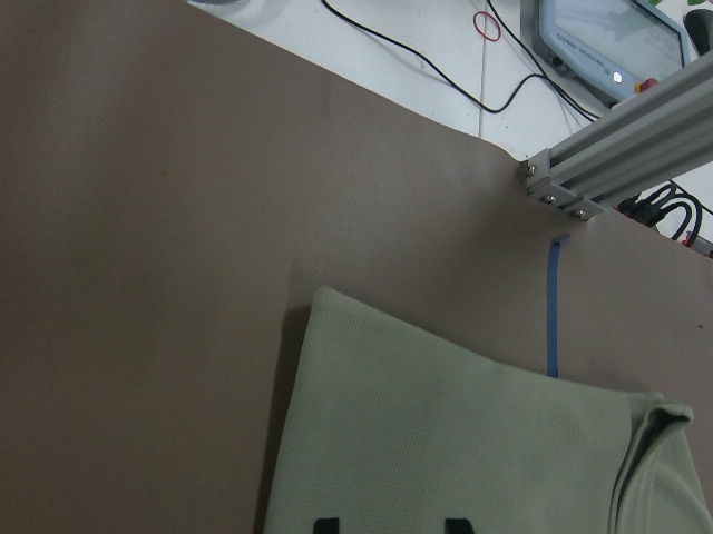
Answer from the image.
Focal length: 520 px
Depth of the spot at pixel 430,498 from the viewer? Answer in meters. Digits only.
0.287
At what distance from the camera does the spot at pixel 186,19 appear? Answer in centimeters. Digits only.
30.4
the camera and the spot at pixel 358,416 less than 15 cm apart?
Nope
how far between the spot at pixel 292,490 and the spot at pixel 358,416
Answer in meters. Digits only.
0.051
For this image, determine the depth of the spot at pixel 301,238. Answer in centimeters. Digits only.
29.8
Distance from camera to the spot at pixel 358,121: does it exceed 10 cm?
Yep
